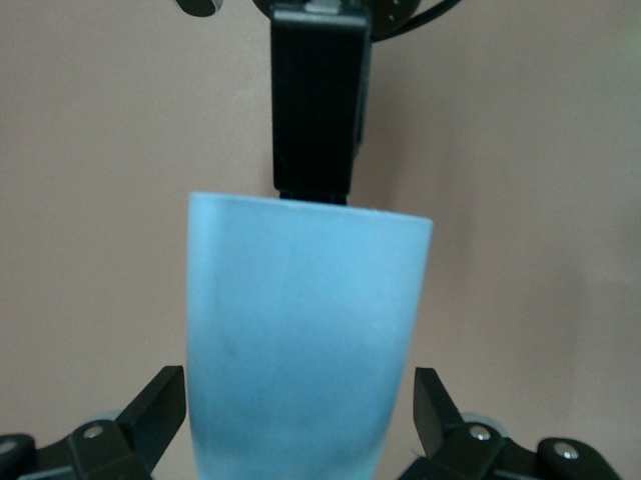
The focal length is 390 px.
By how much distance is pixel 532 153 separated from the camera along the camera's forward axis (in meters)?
0.45

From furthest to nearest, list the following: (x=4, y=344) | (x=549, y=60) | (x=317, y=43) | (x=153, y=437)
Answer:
(x=549, y=60), (x=4, y=344), (x=317, y=43), (x=153, y=437)

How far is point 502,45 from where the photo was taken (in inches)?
17.79

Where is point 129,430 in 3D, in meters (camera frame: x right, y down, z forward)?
(-0.056, 0.054, 0.112)

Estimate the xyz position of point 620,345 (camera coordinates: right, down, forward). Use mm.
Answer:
(352, 120, 456)

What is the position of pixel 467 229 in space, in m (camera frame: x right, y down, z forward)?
(0.165, -0.017, 0.446)

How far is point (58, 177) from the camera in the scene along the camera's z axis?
0.42 meters

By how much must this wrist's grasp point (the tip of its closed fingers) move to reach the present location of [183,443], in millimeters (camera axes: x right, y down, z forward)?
(-143, 157, 258)

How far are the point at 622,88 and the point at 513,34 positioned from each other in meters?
0.15

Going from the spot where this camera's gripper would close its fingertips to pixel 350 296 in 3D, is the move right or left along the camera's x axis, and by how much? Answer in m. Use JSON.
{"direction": "right", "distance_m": 0.019}

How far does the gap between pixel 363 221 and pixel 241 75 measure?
1.244 feet

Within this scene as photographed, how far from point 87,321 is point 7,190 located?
0.17 m

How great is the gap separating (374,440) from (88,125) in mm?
442

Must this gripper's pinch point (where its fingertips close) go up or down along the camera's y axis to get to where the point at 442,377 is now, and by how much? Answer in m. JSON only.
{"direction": "down", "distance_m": 0.090}

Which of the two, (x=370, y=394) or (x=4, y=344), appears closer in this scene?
(x=370, y=394)

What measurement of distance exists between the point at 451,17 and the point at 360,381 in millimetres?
466

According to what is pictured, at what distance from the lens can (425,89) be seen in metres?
0.45

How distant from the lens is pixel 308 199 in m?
0.18

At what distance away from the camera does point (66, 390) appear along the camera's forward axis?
41.4 centimetres

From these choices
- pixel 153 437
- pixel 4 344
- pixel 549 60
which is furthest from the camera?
pixel 549 60

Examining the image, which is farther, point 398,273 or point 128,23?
point 128,23

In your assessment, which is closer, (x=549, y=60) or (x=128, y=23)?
(x=128, y=23)

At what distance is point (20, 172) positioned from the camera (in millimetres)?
416

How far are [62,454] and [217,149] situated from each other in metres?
0.37

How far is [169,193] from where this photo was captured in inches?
16.77

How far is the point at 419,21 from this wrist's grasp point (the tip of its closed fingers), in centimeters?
31.2

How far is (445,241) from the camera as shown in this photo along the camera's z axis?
444 millimetres
